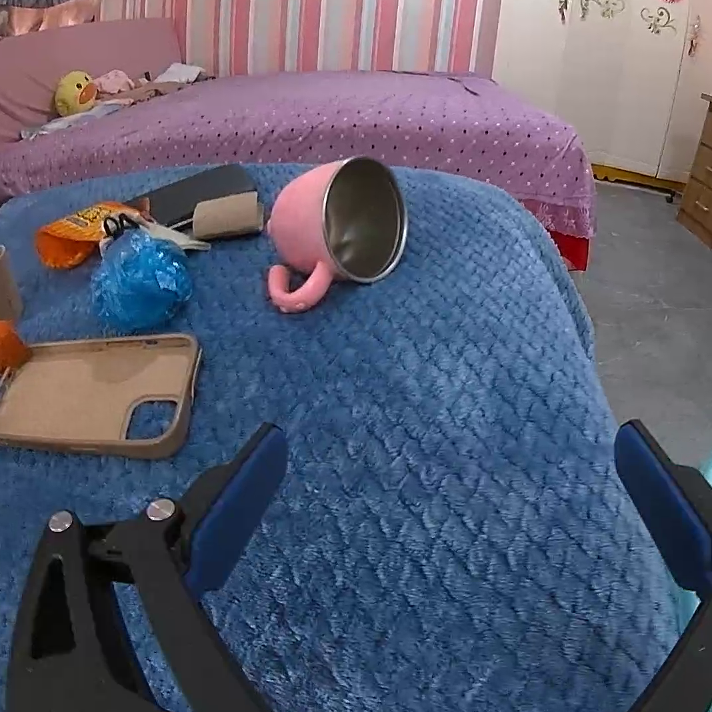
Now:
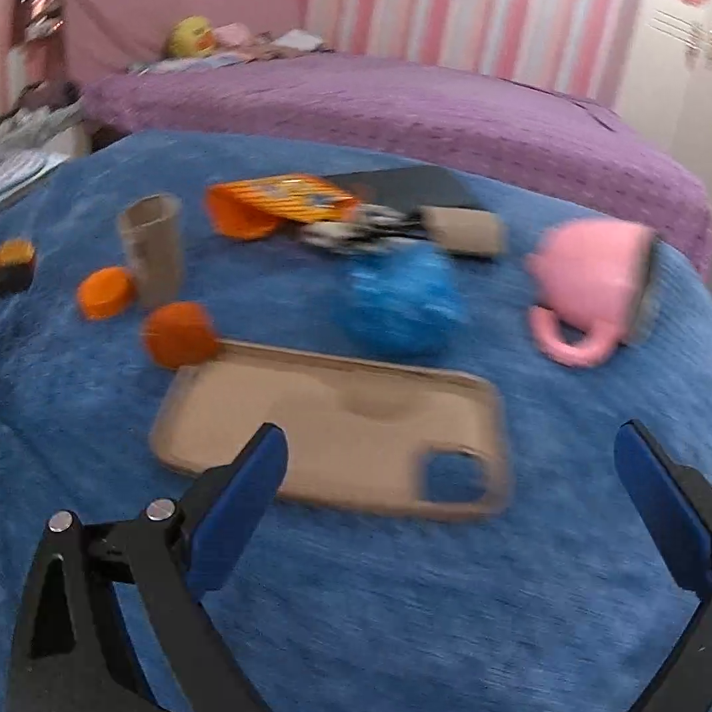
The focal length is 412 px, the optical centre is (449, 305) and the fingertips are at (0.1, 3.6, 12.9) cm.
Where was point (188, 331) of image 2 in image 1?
[5, 341]
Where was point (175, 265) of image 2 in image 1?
[10, 298]
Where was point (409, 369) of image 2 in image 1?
[139, 338]
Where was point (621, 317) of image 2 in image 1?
[327, 251]
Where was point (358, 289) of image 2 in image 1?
[94, 281]
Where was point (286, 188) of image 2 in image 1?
[90, 216]
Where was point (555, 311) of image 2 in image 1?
[285, 265]
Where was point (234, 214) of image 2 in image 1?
[56, 248]
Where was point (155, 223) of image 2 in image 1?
out of view
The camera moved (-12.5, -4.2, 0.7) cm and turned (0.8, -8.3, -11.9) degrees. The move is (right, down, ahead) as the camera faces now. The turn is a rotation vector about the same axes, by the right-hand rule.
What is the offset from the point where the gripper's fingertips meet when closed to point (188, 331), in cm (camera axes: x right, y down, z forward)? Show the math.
Same point in image 1: (5, 341)
Lens distortion: too large to triangulate
Estimated depth: about 16.3 cm
Right of the camera: about -12.1 cm
Down from the camera: about 1.2 cm
From the fingertips = (right, down, depth) - fingertips = (-12.1, 1.2, 16.3) - (0.1, 3.6, 12.9) = (-12.2, -2.4, 3.4) cm
Between the fingers? no
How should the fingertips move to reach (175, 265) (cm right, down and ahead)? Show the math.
Same point in image 1: (10, 298)
Lens distortion: too large to triangulate
Estimated depth: about 20.7 cm
Right of the camera: about -16.5 cm
Down from the camera: about -2.4 cm
From the fingertips = (right, down, depth) - fingertips = (-16.5, -2.4, 20.7) - (0.1, 3.6, 12.9) = (-16.6, -6.0, 7.8) cm
Between the fingers? no
